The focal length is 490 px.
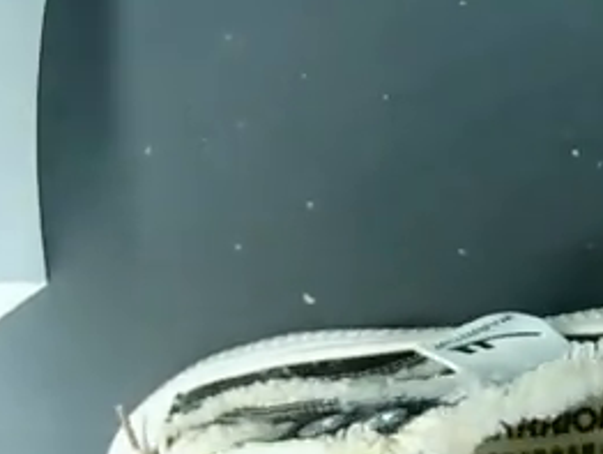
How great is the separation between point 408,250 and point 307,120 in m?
0.071

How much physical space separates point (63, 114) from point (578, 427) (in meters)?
0.309

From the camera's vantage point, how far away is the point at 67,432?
0.795 ft

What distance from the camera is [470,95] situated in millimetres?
181

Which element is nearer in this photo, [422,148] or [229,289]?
[422,148]

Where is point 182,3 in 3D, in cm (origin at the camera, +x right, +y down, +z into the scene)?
(-6.9, -12.8, 24.9)

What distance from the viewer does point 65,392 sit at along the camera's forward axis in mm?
245

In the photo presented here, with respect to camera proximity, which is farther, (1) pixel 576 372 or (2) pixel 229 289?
(2) pixel 229 289

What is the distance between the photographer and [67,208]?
26.0cm

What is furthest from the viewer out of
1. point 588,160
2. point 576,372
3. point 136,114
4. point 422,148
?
point 136,114

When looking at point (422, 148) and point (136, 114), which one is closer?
point (422, 148)

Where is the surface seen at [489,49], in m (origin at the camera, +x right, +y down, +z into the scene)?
(0.072, -0.076, 0.181)

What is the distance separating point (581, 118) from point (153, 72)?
20.8 cm

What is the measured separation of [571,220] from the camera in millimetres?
159

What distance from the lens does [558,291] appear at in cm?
15.7

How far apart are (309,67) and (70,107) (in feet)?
0.521

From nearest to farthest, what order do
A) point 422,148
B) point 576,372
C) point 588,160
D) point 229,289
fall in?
point 576,372
point 588,160
point 422,148
point 229,289

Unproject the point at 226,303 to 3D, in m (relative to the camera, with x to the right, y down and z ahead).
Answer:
(-0.033, 0.032, 0.209)

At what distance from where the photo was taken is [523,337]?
0.119 metres

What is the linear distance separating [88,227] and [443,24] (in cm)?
20.2

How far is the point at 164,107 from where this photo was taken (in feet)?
0.789

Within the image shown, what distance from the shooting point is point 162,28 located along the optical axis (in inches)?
9.92

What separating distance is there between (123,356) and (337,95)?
0.160 m
